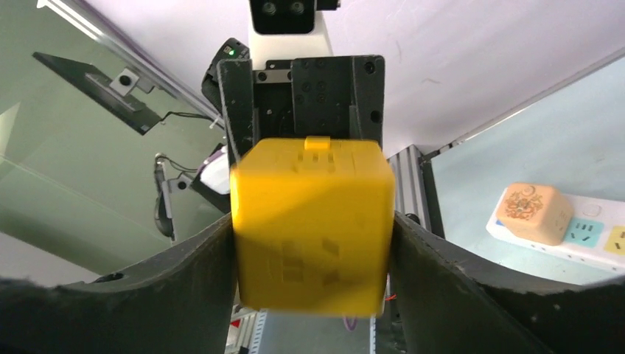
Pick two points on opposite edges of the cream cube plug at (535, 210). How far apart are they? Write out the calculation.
Real span ~ 7.2 cm
Edge pixels: (524, 238), (546, 186)
Apparent span = sqrt((546 - 524)**2 + (238 - 186)**2) = 56 px
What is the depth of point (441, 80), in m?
0.644
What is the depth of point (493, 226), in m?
0.460
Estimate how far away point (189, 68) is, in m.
0.712
